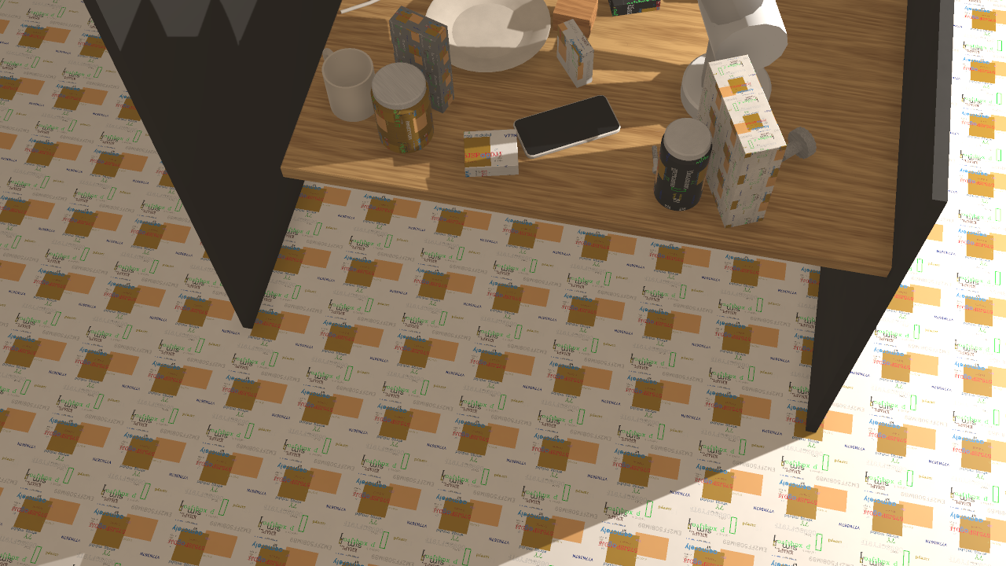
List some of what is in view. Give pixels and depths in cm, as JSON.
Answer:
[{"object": "jar", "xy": [682, 163], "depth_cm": 164.9}]

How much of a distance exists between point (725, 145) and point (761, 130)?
72mm

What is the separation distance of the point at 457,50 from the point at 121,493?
106.5 centimetres

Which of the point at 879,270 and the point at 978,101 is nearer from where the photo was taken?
the point at 879,270

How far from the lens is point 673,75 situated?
1887 millimetres

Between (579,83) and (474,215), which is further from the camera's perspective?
(474,215)

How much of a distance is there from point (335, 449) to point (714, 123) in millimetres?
1010

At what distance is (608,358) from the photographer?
2.33 metres

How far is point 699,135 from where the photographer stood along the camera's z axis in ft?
5.41

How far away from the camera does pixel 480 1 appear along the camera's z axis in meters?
1.97

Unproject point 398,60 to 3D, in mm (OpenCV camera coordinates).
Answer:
(-164, -346, 1806)

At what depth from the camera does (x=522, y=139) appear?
5.981 feet

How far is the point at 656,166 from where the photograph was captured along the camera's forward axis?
5.863 ft

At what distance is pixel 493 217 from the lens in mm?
2495

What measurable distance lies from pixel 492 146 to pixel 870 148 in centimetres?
59.0

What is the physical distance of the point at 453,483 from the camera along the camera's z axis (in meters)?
2.21

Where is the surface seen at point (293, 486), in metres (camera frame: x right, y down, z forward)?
(-0.400, 0.388, 2.212)

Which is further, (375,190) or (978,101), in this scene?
(978,101)
